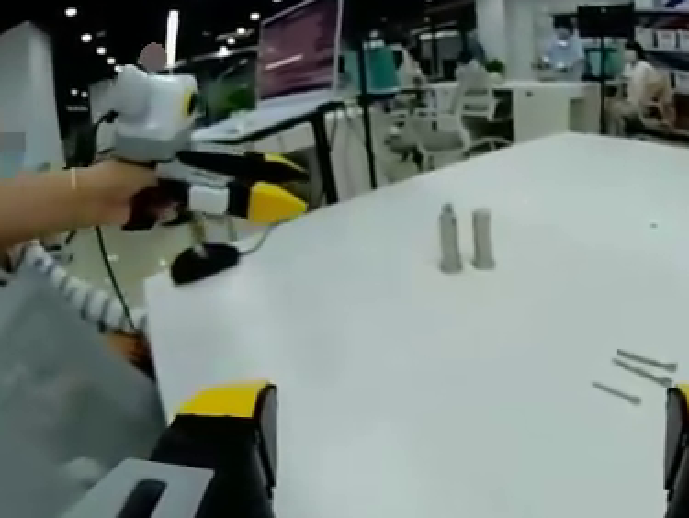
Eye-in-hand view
Camera distance of the surface at (522, 125)? No need to be exact.
Answer: ~3242 mm.
Report the depth value at the surface at (392, 349). No need to be exact.
Answer: ~323 mm.
Range to the surface at (594, 173)? No need to be exact.
Answer: ~621 mm.
Does the camera see the surface at (206, 287) from a shorter distance than the surface at (226, 35)? Yes or no?
Answer: Yes.
Could you estimate how much farther the surface at (282, 283) is from the camera than the surface at (282, 353)? No need to be exact.
Answer: ~121 mm.
